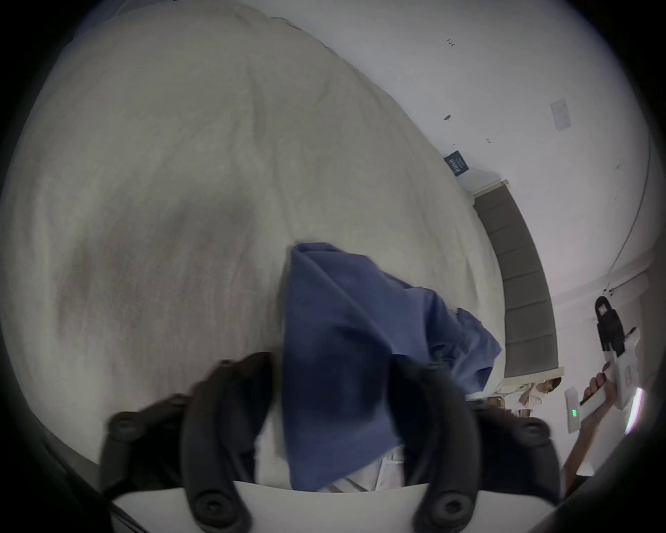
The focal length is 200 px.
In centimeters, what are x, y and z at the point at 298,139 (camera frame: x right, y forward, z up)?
(-3.4, 16.2, 12.2)

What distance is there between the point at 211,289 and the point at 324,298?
0.212 ft

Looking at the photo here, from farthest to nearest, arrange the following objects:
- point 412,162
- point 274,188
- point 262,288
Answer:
point 412,162
point 274,188
point 262,288

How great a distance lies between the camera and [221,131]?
112 mm

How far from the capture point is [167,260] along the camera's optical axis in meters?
0.077

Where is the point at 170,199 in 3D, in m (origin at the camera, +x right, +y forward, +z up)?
(-0.092, 0.083, 0.039)

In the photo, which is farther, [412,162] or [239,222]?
[412,162]

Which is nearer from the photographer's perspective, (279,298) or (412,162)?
(279,298)

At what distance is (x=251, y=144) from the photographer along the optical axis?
0.416ft

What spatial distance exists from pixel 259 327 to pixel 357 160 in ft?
0.698

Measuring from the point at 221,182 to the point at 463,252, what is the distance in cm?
54.3

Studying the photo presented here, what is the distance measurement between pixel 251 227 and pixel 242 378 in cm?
8.5

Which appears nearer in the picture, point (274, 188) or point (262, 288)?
point (262, 288)

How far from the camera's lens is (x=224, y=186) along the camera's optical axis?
4.21 inches

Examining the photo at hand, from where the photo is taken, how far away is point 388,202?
0.773ft

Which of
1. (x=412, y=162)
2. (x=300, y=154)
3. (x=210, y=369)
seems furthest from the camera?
(x=412, y=162)

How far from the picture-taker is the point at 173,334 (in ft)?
0.231

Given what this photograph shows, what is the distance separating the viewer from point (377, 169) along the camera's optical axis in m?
0.247

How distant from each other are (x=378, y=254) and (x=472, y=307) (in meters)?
0.379

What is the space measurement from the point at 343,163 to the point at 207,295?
0.184 metres

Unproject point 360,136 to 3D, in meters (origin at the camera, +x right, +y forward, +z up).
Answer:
(0.041, 0.250, 0.193)

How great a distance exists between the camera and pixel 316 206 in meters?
0.154

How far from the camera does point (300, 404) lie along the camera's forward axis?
0.311 feet
